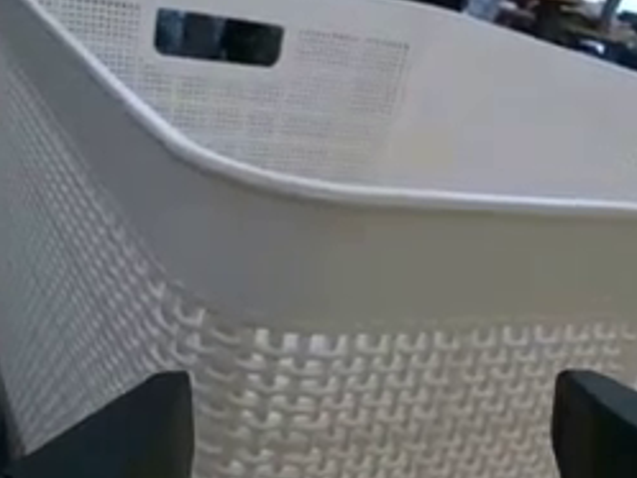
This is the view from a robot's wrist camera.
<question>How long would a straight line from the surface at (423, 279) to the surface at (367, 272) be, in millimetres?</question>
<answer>Approx. 12 mm</answer>
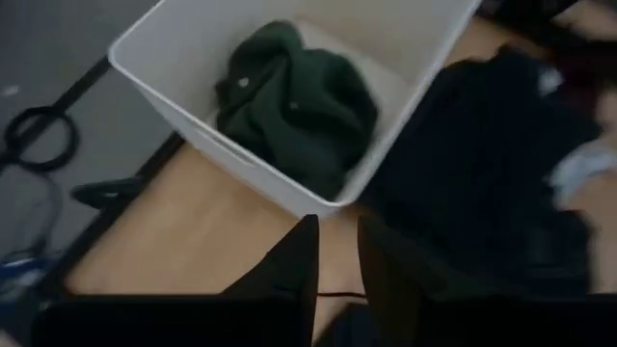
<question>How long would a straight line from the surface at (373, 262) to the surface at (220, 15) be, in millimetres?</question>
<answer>Approx. 442 mm</answer>
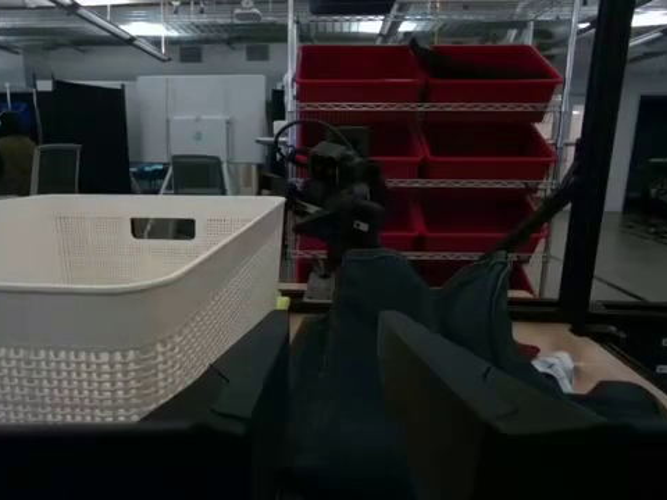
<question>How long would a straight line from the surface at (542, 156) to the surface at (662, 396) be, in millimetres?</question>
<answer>Approx. 1766 mm</answer>
